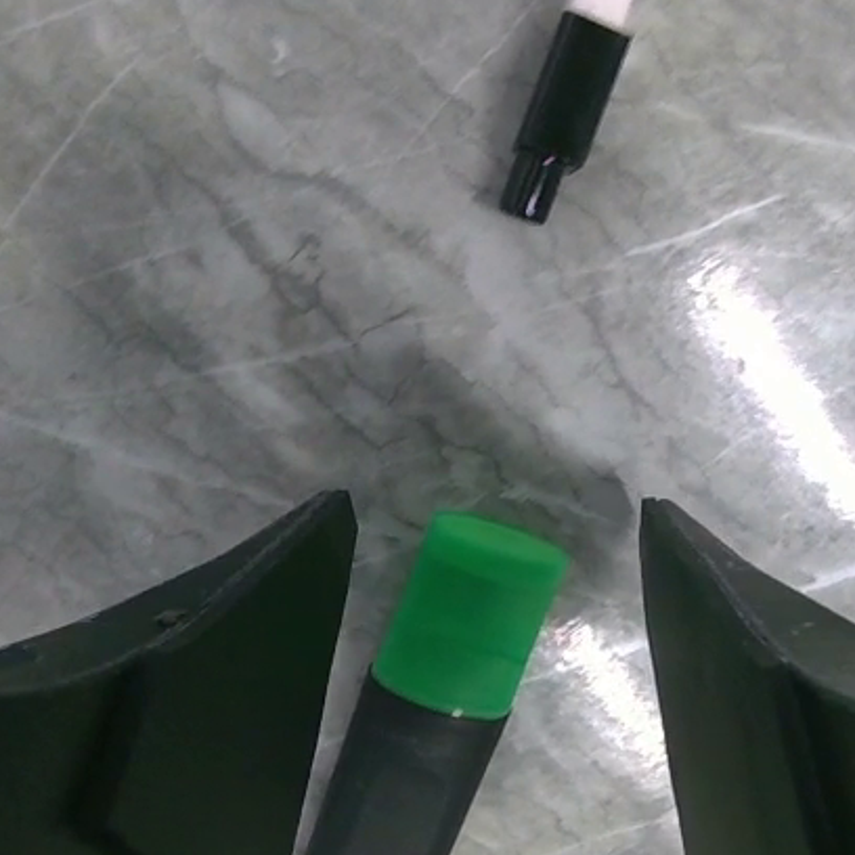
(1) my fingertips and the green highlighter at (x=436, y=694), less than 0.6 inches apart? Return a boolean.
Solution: false
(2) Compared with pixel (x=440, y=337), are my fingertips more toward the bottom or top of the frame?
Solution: bottom
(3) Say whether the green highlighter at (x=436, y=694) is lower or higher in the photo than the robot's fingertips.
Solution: lower
